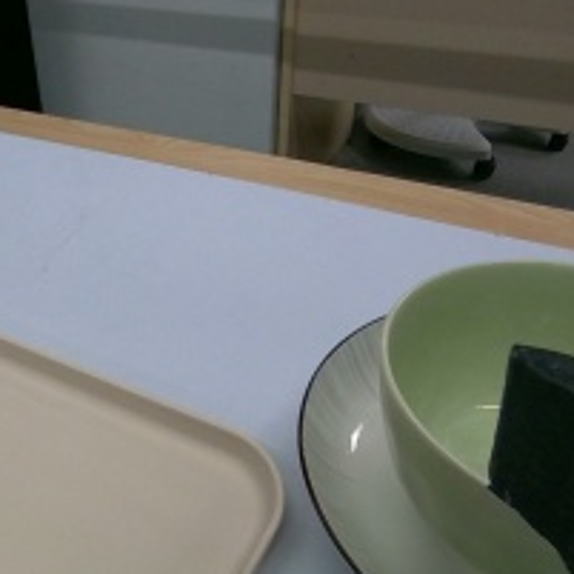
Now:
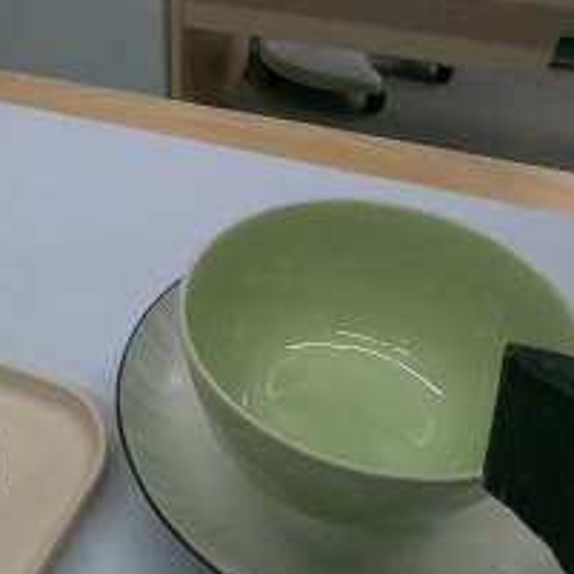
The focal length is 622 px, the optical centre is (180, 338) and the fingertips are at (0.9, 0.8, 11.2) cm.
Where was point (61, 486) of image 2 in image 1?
[238, 535]
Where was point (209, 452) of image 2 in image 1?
[392, 512]
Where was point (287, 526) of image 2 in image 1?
out of view
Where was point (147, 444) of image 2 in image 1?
[329, 497]
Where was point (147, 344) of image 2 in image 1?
[322, 398]
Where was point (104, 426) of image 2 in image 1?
[281, 477]
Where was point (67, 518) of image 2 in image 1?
[248, 567]
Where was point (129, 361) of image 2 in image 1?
[308, 413]
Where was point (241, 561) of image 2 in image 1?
out of view
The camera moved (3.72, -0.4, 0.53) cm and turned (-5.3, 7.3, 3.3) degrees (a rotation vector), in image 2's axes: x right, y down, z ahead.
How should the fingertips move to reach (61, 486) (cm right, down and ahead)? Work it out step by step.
Match in image 1: (238, 535)
Lens distortion: small
With the camera's turn undone = (238, 535) rotated by (5.3, -7.3, -3.3) degrees = (167, 471)
Disparity in x = 167 - 61 = 106 px
Pixels from centre = 167 - 180 = -13 px
Depth = (focal length * move right - pixels from centre * move ahead) / disparity = (622 * 3.72 - (-13) * 0.53) / 106 = (2313.84 - (-6.89)) / 106 = 2320.73 / 106 = 21.9 cm
Right of the camera = (x - centre x) * depth / focal length = (61 - 180) * 21.9 / 622 = -4.2 cm
Down from the camera = (y - centre y) * depth / focal length = (486 - 338) * 21.9 / 622 = 5.2 cm
Offset = (right, down, depth) - fingertips = (-4.2, 5.2, 21.9) - (0.9, 0.8, 11.2) = (-5.1, 4.4, 10.7) cm
Between the fingers? no
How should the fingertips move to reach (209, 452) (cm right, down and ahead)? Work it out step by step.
Match in image 1: (392, 512)
Lens distortion: small
With the camera's turn undone = (392, 512) rotated by (5.3, -7.3, -3.3) degrees = (311, 437)
Disparity in x = 311 - 209 = 102 px
Pixels from centre = 311 - 180 = 131 px
Depth = (focal length * move right - pixels from centre * move ahead) / disparity = (622 * 3.72 - 131 * 0.53) / 102 = (2313.84 - 69.43) / 102 = 2244.41 / 102 = 22.0 cm
Right of the camera = (x - centre x) * depth / focal length = (209 - 180) * 22.0 / 622 = 1.0 cm
Down from the camera = (y - centre y) * depth / focal length = (452 - 338) * 22.0 / 622 = 4.0 cm
Offset = (right, down, depth) - fingertips = (1.0, 4.0, 22.0) - (0.9, 0.8, 11.2) = (0.1, 3.2, 10.8) cm
Between the fingers? no
